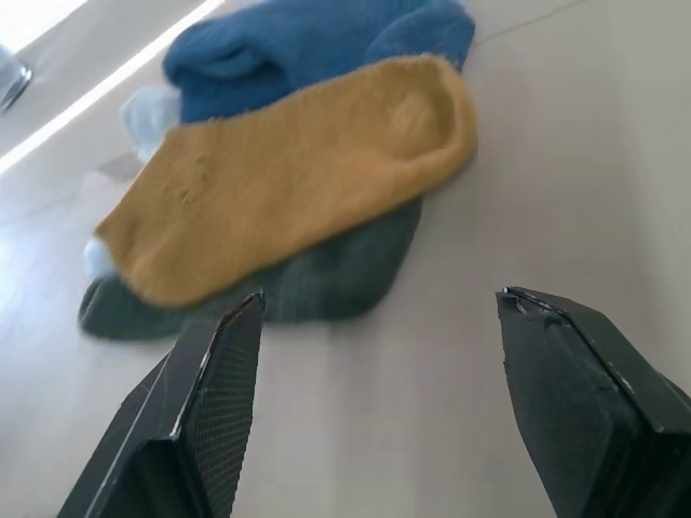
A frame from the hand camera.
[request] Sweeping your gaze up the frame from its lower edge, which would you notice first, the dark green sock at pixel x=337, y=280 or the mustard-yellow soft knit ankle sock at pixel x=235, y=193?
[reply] the dark green sock
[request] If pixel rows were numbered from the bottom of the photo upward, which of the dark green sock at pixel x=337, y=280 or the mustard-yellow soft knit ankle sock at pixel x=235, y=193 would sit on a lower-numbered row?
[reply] the dark green sock
